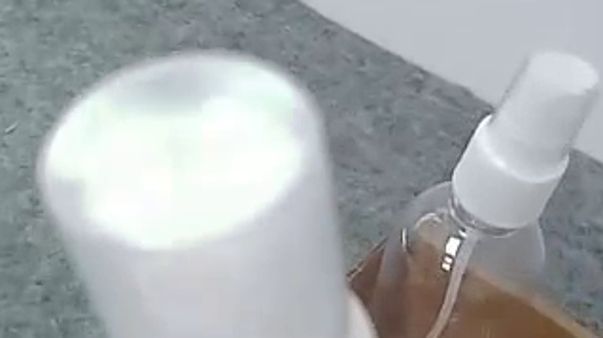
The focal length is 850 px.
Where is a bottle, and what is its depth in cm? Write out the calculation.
Position in the image: (467, 246)
Edge pixels: (408, 211), (542, 261)
Apparent span = sqrt((542 - 408)**2 + (261 - 211)**2) = 143 px
Physical span ~ 3.9 cm
Distance from the camera = focal length * physical span / apparent span = 850 * 3.9 / 143 = 23.2 cm
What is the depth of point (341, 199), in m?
0.358
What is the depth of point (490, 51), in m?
0.393
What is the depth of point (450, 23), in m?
0.396
